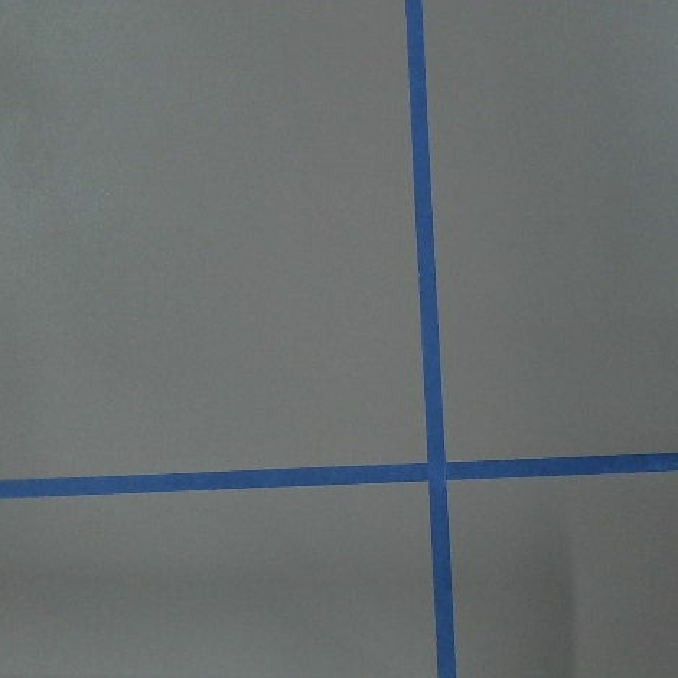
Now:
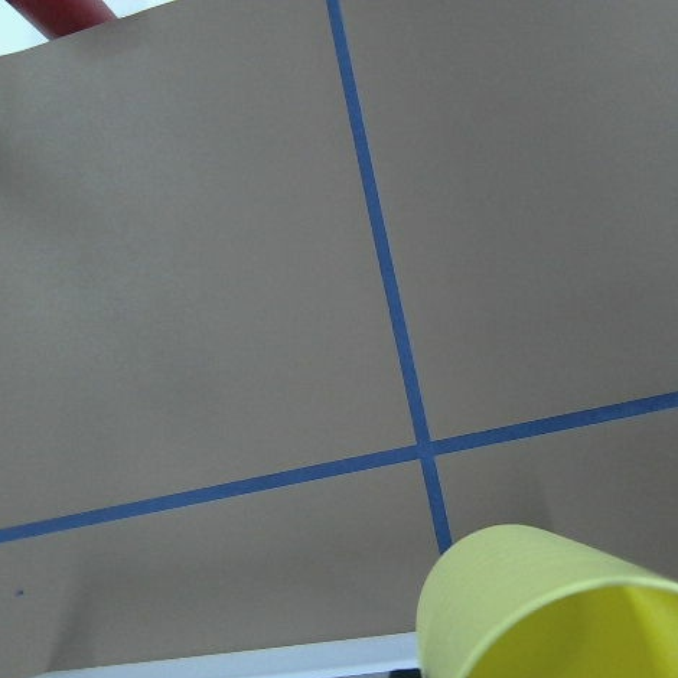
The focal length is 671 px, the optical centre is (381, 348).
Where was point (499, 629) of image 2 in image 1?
out of view
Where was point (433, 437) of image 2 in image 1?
[449, 458]
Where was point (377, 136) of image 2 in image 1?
[437, 67]
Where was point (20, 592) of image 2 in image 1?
out of view
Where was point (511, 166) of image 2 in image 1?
[596, 141]
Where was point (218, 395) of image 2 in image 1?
[181, 359]
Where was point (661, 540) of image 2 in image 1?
out of view
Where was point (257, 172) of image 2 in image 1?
[275, 80]
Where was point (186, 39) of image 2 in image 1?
out of view
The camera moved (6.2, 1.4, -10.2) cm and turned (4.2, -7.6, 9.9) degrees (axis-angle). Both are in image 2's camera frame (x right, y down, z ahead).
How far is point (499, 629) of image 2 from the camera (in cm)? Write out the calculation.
Match in image 1: out of view, so can't triangulate
Depth by eye ≈ 16.3 cm
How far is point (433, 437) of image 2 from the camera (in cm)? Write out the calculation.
Match in image 1: (449, 458)
Lens distortion: small
Corrected for the turn = (449, 458) rotated by (-4.2, 7.6, -9.9) degrees = (565, 491)
Disparity in x = 565 − 433 = 132 px
Pixels from centre = 565 − 381 = 184 px
Depth = (focal length × move right − pixels from centre × move ahead) / disparity = (671 × 6.2 − 184 × (-10.2)) / 132 = (4160.2 − (-1876.8)) / 132 = 6037 / 132 = 45.7 cm
